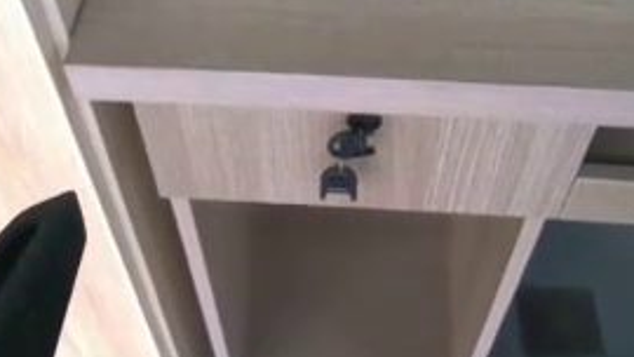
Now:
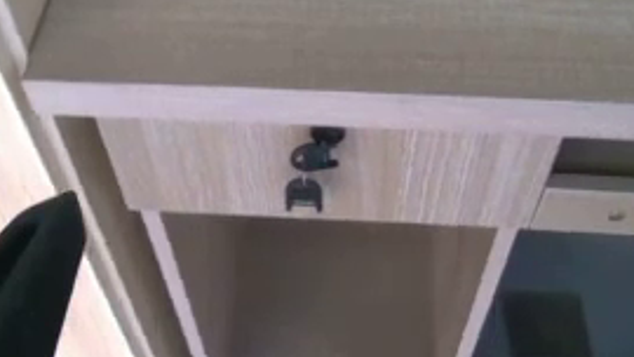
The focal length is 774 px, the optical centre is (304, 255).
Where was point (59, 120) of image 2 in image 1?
[96, 106]
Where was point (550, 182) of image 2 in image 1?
[582, 171]
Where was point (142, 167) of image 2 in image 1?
[176, 154]
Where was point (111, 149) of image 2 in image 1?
[146, 135]
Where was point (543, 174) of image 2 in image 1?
[575, 164]
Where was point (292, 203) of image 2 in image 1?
[326, 190]
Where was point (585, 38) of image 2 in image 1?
[623, 29]
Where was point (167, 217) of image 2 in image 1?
[197, 205]
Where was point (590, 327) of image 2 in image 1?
[604, 323]
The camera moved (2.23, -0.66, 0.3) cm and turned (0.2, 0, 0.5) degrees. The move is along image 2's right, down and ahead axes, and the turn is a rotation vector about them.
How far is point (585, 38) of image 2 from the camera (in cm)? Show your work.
In image 1: (623, 29)
Lens distortion: small
Without the rotation = (623, 29) rotated by (-0.2, 0, -0.5) degrees = (621, 29)
Parallax in x = 621 − 585 = 36 px
Pixels from centre = 621 − 304 = 317 px
Depth = (focal length × move right − pixels from centre × move ahead) / parallax = (774 × 2.23 − 317 × 0.3) / 36 = (1726.02 − 95.1) / 36 = 1630.92 / 36 = 45.3 cm
